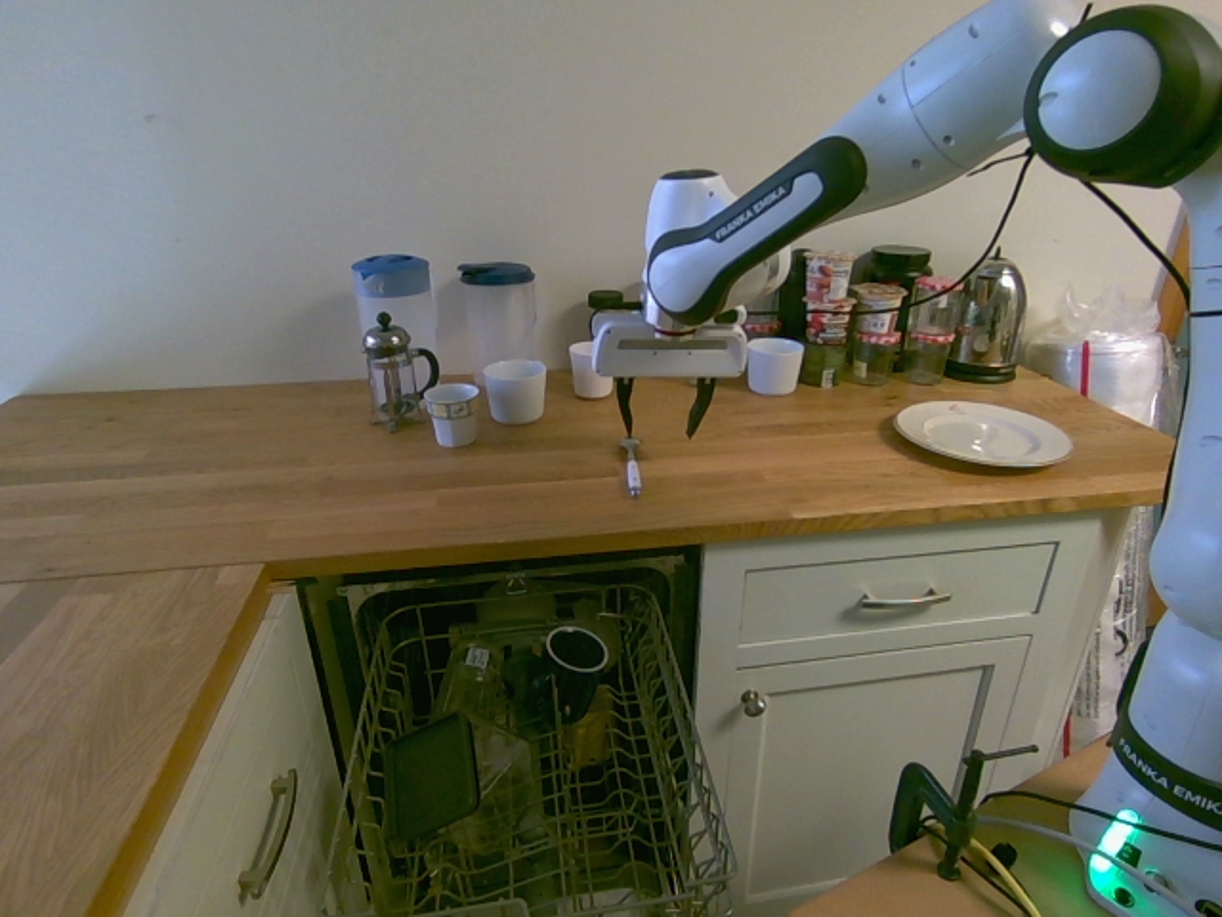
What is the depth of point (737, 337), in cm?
96.2
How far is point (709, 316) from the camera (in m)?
0.787
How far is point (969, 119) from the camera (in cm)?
60.3
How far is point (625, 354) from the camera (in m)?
0.968
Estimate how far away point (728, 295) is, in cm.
78.4
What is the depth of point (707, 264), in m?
0.752
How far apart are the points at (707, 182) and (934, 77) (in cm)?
28.3
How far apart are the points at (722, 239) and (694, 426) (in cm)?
35.4
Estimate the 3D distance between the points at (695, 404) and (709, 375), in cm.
4.8
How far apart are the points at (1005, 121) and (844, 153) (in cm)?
12.2
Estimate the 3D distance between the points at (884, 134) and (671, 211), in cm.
26.9
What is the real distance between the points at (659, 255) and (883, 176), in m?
0.225
